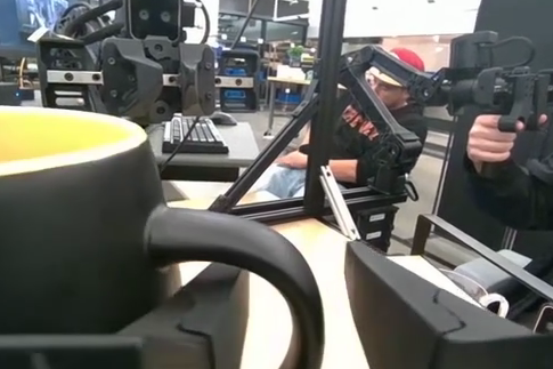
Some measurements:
The dark mug lies to the gripper's left.
Aligning the fingers with the dark mug, as seen in the wrist camera, takes a vertical move of one inch up.
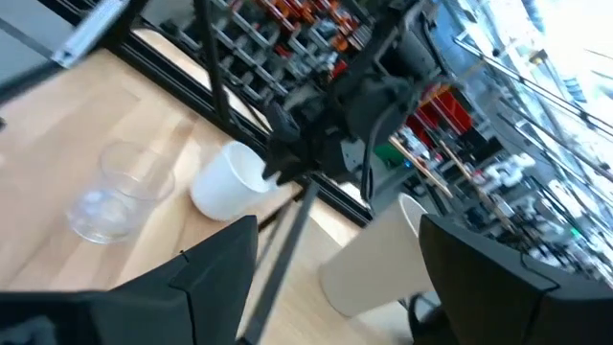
The cup at <109, 212> lies to the gripper's left.
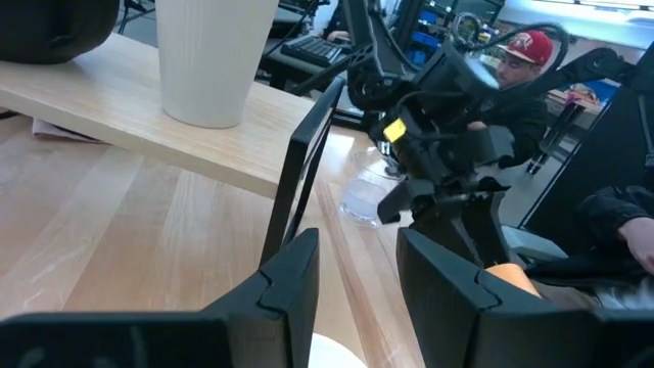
The cup at <212, 31> lies to the gripper's left.
